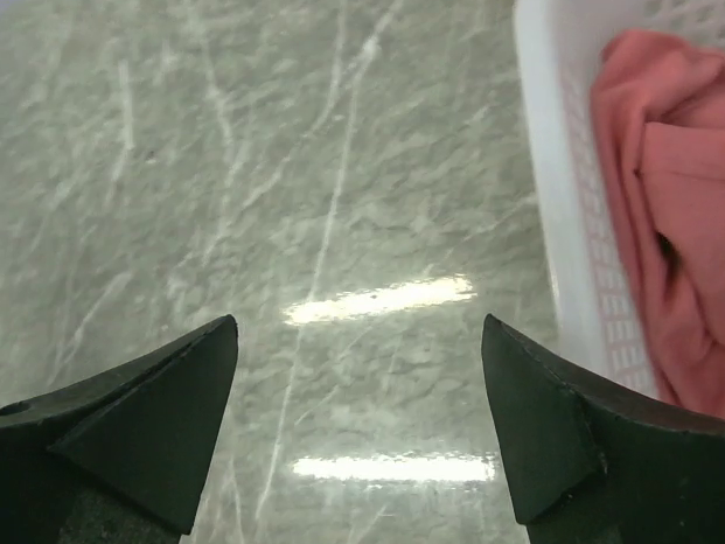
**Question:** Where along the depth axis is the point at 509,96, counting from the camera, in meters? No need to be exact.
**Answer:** 0.28m.

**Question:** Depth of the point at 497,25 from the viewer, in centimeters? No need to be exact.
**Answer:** 29cm.

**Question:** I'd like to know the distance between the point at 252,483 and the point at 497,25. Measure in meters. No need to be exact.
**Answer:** 0.36m.

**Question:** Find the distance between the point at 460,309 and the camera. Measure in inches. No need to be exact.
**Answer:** 11in.

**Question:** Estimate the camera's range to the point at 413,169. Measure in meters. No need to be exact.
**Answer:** 0.31m.

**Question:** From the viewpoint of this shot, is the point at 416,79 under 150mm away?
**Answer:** No.

